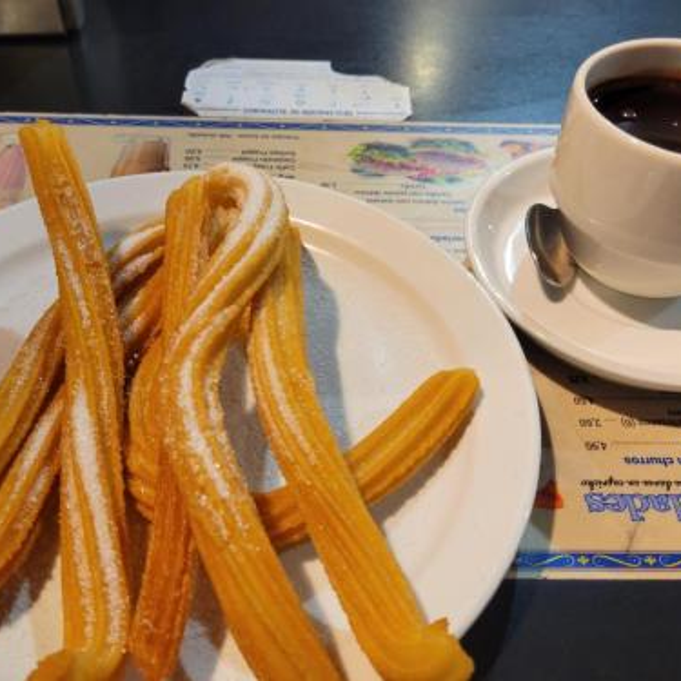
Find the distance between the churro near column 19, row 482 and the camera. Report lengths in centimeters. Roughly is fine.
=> around 35 centimeters
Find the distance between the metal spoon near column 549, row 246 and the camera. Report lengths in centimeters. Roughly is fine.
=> around 44 centimeters
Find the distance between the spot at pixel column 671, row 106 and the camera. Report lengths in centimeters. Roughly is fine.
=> around 42 centimeters
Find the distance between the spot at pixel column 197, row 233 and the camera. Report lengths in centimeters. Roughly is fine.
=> around 40 centimeters
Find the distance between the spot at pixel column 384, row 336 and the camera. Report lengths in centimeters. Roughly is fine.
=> around 41 centimeters
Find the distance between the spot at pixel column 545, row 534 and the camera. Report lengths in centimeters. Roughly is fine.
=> around 38 centimeters
